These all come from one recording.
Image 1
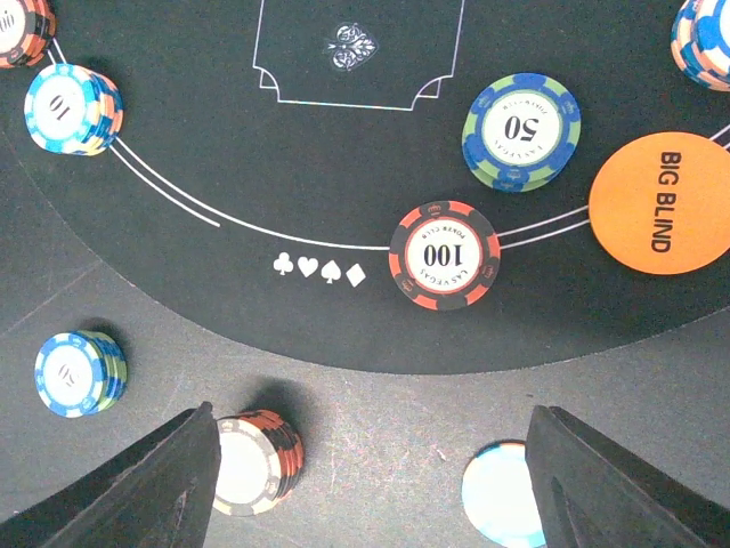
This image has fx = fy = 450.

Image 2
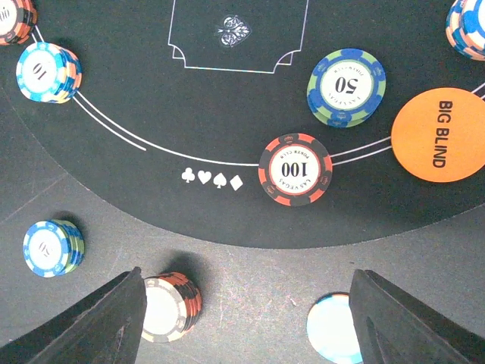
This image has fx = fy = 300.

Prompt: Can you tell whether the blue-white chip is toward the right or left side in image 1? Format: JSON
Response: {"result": "left"}

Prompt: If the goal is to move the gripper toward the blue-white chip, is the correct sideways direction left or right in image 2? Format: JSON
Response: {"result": "left"}

